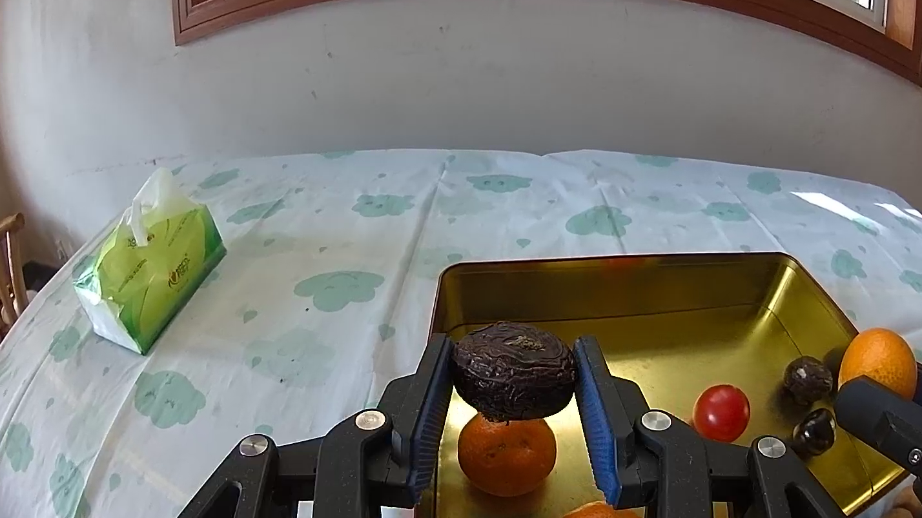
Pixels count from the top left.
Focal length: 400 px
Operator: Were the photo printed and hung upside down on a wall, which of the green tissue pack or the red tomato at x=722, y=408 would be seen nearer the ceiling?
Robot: the red tomato
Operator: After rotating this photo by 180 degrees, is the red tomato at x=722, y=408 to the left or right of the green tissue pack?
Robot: left
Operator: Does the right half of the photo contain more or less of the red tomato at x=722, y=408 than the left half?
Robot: more
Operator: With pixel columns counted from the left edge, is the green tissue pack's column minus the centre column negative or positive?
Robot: negative
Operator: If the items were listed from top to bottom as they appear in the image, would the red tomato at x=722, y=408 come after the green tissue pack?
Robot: yes
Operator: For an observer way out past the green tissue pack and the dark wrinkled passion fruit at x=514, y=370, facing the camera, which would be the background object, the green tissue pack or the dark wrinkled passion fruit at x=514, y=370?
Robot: the dark wrinkled passion fruit
